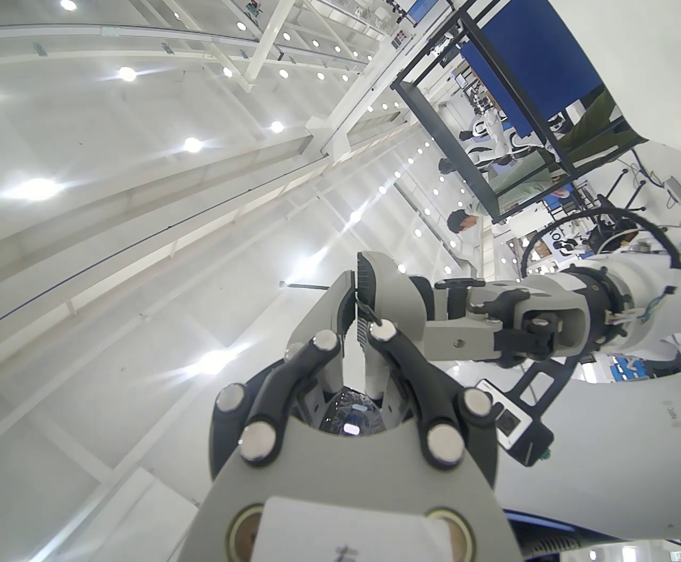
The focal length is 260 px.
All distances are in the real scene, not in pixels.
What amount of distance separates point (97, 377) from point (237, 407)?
3667mm

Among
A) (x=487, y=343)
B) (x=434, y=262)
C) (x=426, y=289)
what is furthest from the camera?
(x=434, y=262)

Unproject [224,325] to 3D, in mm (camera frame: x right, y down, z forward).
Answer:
(-1612, 735, 3287)

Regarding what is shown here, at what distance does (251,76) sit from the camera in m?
4.50

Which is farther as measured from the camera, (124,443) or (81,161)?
(81,161)

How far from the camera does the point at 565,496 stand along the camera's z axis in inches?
11.58

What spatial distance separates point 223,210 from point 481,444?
4.05 meters

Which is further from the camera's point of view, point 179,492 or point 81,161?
point 81,161

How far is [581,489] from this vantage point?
0.949 ft

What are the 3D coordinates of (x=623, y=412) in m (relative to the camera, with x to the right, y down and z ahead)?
(0.376, 0.196, 0.319)

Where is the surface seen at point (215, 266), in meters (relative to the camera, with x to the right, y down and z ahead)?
(-1.818, -0.044, 3.470)

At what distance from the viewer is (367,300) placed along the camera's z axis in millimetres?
111

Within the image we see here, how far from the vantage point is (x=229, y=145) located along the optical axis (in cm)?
397.9

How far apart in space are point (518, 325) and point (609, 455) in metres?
0.34

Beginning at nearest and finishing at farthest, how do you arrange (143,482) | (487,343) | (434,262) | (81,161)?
(487,343)
(143,482)
(81,161)
(434,262)

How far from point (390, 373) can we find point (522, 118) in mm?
1861

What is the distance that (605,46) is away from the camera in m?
0.37

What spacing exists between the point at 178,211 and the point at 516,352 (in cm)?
428.5

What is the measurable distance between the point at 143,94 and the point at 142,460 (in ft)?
15.71

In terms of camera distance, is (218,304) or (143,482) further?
(218,304)

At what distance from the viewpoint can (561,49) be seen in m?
1.08

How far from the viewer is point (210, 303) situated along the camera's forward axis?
3.29 meters

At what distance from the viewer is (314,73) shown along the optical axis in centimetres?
582.0
